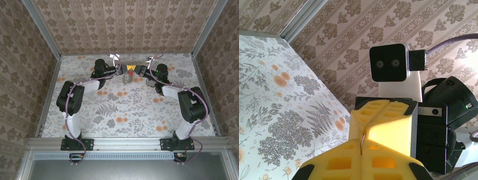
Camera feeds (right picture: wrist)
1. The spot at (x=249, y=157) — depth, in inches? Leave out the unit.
9.9
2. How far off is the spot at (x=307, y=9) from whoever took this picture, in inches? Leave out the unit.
24.4
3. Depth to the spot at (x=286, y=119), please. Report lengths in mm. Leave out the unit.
365
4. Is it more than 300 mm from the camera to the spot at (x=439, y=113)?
No
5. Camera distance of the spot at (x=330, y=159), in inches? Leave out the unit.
2.7
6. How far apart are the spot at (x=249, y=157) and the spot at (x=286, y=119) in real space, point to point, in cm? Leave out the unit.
12.1
